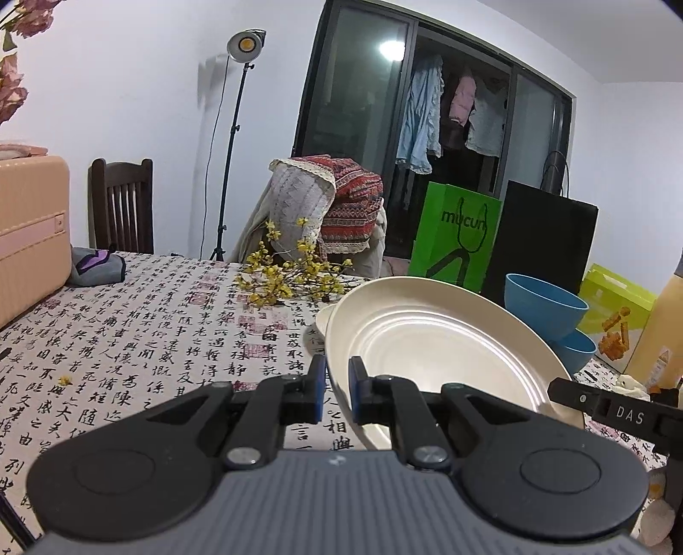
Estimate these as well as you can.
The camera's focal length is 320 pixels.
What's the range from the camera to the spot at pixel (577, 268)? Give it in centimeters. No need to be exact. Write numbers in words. sixty-three centimetres
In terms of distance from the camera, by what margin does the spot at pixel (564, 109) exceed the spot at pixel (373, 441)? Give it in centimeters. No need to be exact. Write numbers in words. one hundred ninety-seven centimetres
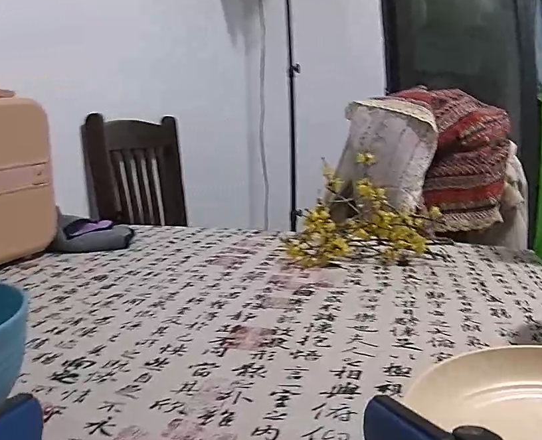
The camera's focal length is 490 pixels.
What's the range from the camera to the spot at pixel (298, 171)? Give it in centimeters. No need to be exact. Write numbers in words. two hundred three centimetres
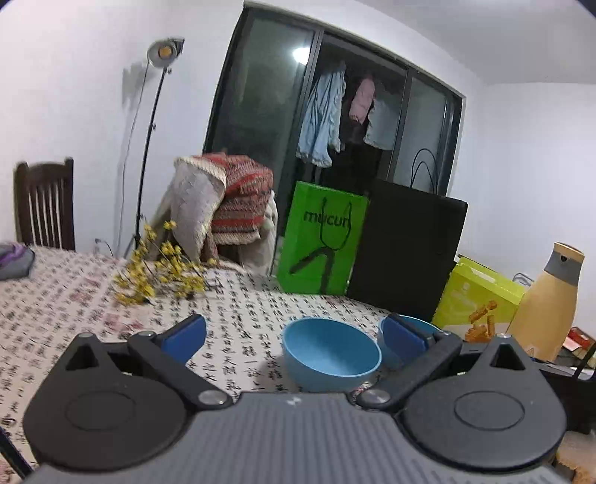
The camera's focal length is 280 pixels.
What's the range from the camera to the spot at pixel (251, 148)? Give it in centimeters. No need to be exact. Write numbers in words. two hundred three centimetres
